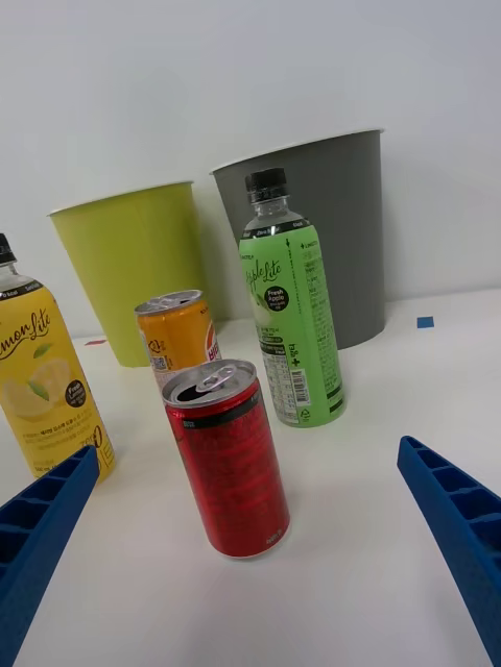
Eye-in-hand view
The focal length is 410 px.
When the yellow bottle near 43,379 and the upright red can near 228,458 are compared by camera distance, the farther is the yellow bottle.
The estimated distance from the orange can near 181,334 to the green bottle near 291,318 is 3.3 inches.
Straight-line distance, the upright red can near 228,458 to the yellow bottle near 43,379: 6.5 inches.
